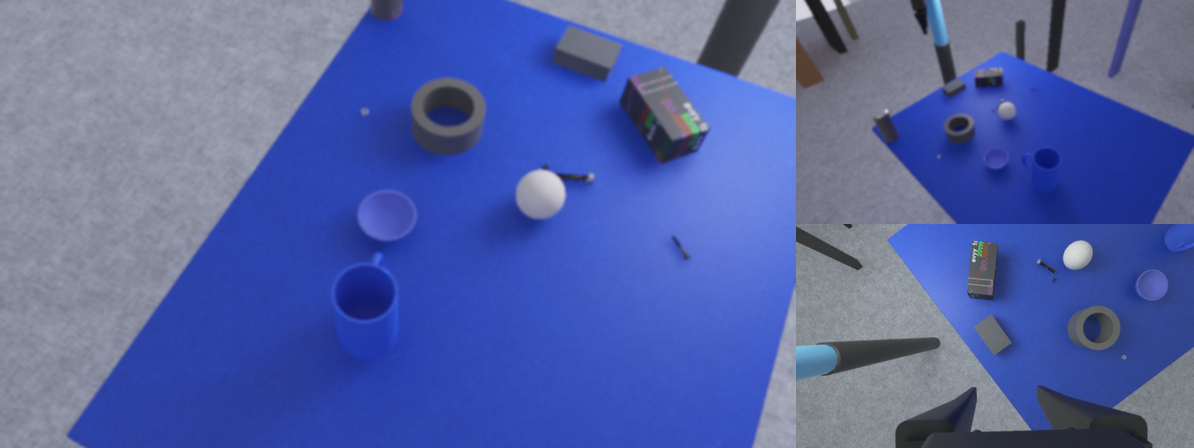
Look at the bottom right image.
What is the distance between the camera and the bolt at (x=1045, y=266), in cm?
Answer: About 42.8 cm
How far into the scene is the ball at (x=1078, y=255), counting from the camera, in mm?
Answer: About 378 mm
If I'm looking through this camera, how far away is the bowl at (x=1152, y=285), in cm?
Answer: About 43.5 cm
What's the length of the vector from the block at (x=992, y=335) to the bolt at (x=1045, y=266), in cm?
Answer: About 23.4 cm
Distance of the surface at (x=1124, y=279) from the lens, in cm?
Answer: About 43.9 cm
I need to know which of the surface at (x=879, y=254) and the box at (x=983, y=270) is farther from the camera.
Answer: The surface at (x=879, y=254)
